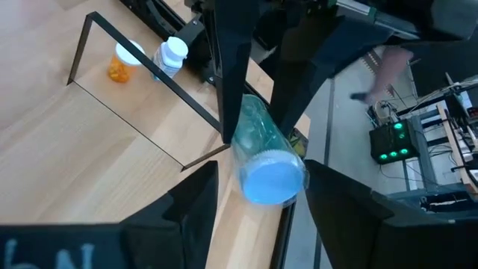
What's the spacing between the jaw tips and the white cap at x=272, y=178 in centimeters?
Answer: 0.7
